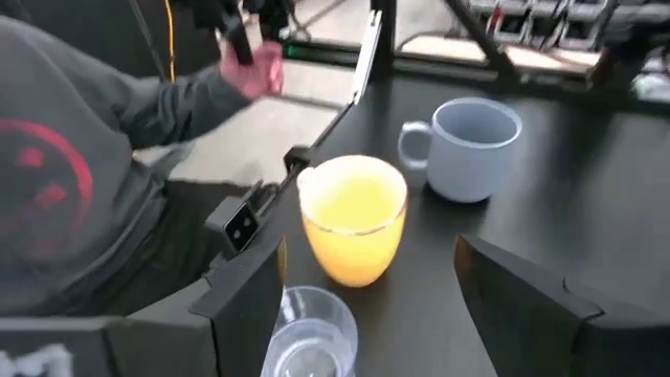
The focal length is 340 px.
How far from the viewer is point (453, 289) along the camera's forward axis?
1.035 feet

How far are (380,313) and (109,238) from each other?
0.476m

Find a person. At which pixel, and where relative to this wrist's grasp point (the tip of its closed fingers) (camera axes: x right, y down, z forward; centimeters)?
[72, 179], offset (-39.6, -3.3, 37.7)

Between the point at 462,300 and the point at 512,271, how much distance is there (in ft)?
0.842

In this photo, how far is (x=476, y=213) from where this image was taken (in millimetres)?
375

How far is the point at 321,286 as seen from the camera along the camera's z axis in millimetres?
327

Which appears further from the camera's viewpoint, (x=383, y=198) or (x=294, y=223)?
(x=294, y=223)

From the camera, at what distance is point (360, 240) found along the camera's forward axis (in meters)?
0.244

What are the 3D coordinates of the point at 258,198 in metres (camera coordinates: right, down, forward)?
(-0.088, 0.010, 0.375)

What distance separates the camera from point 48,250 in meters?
0.464

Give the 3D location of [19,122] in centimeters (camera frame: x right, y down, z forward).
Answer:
(-41.0, -8.7, 43.0)

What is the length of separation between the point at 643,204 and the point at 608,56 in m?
0.237

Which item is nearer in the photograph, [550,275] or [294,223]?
[550,275]

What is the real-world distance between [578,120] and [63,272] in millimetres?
774

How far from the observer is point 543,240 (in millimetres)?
344

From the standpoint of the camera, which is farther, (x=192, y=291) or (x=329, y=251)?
(x=329, y=251)

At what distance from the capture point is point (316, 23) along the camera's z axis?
285.0cm

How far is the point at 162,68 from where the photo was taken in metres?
2.266

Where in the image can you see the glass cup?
(305,334)
